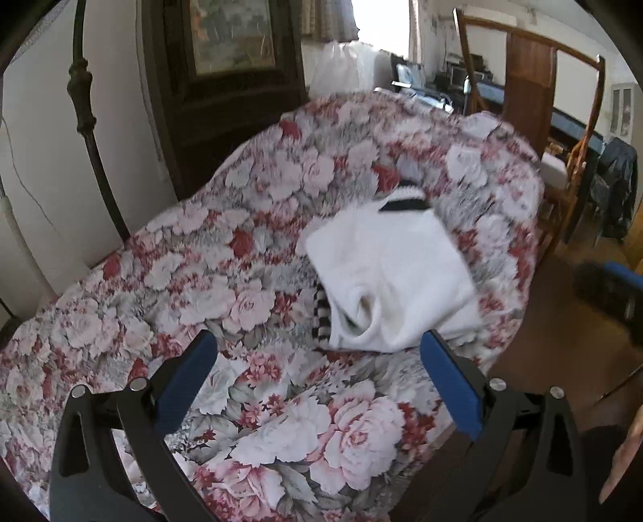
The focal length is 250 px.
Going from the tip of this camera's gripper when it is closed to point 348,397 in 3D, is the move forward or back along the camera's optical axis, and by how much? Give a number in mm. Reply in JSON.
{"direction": "forward", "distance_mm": 90}

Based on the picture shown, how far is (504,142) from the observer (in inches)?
14.01

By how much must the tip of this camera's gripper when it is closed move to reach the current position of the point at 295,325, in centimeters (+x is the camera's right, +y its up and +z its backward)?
(-3.4, -6.0, -24.1)

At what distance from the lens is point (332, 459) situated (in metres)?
0.167

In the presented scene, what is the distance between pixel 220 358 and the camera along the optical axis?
31.9 centimetres

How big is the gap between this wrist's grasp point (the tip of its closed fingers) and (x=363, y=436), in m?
0.137

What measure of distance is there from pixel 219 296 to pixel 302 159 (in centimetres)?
33.5

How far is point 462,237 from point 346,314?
0.254 meters

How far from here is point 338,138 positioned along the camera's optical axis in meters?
0.488

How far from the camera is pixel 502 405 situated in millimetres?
49

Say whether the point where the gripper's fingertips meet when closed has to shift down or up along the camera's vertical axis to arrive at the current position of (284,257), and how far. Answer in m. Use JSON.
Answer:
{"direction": "up", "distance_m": 0.046}

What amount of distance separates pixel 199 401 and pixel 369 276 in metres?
0.278

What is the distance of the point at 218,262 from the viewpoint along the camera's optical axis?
46.1cm

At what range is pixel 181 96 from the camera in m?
0.538

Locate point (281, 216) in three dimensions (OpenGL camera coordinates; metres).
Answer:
(-0.080, 0.104, -0.530)

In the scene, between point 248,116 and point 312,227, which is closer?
point 312,227

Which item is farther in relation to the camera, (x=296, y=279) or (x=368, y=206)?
(x=296, y=279)

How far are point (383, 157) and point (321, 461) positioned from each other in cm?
49.9

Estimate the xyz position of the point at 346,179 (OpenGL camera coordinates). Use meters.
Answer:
(0.058, 0.171, -0.480)

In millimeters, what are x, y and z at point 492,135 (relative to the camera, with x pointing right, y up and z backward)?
(366, 268, -366)

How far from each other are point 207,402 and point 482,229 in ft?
1.613

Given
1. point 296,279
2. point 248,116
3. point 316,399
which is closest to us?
point 316,399

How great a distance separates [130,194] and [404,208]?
3.218 ft

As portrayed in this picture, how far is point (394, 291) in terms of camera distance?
0.270m

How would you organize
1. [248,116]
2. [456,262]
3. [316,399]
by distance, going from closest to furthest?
[316,399], [456,262], [248,116]

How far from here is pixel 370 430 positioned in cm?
18.3

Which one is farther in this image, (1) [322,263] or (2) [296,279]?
(2) [296,279]
